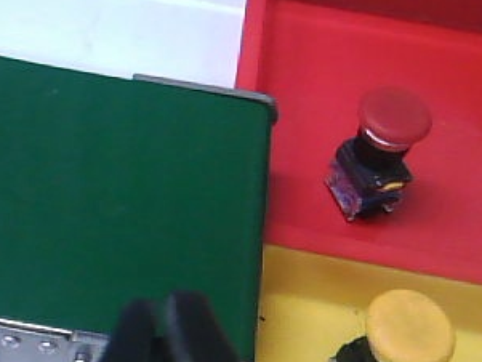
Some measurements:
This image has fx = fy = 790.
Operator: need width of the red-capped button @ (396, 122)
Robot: 3.6 cm
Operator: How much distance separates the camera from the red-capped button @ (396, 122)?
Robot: 41.0 cm
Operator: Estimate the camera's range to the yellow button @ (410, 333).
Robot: 33.5 cm
